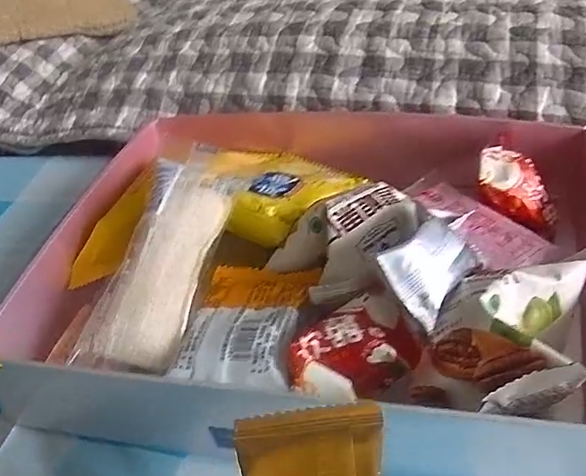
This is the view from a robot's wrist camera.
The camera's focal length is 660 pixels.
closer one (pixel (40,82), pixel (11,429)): pixel (11,429)
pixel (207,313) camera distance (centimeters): 26.3
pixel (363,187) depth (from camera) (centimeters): 27.9
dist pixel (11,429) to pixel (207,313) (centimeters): 11.2
